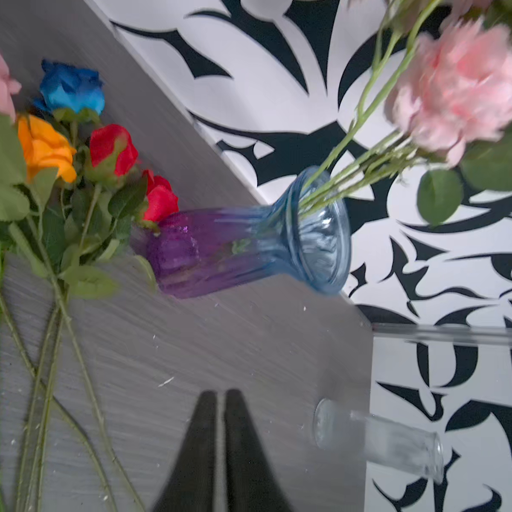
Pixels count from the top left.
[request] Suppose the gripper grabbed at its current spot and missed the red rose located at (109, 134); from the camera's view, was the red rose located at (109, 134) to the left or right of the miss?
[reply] Left
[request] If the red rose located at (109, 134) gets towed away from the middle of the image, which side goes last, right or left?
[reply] Right
